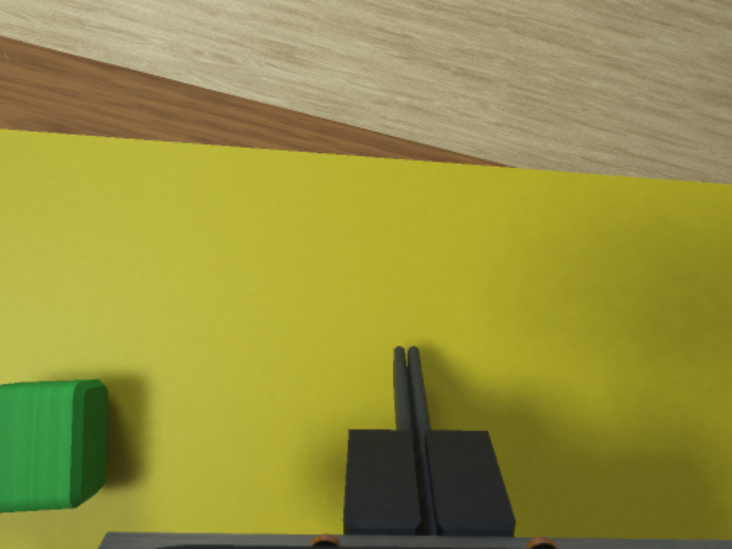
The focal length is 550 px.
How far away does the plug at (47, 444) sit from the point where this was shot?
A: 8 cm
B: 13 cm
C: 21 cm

B

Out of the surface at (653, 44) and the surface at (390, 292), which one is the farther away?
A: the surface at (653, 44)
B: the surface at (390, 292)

A

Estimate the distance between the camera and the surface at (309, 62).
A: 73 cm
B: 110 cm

B

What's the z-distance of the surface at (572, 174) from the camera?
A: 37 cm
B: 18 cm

B

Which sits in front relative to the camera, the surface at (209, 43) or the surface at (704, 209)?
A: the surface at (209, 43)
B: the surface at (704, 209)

B

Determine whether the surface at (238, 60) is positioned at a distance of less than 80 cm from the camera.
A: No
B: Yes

A

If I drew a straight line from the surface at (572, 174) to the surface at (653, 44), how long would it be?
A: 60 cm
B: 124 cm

B

